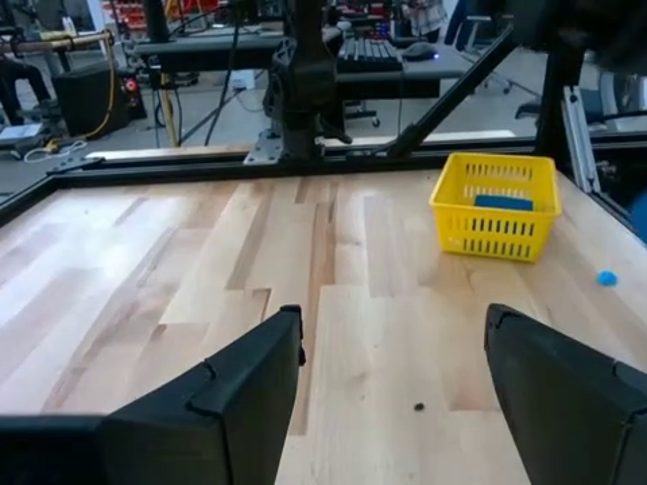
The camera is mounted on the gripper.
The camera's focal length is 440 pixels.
Query: Please estimate the fingertips' distance from the small blue crumb at (608, 278).
Result: It's 33.8 centimeters.
Query: left or right of the jaws: the yellow basket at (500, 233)
Result: I'm going with right.
Query: Forward distance along the gripper's axis, fingertips to the yellow basket?
Result: Still 28.7 centimeters.
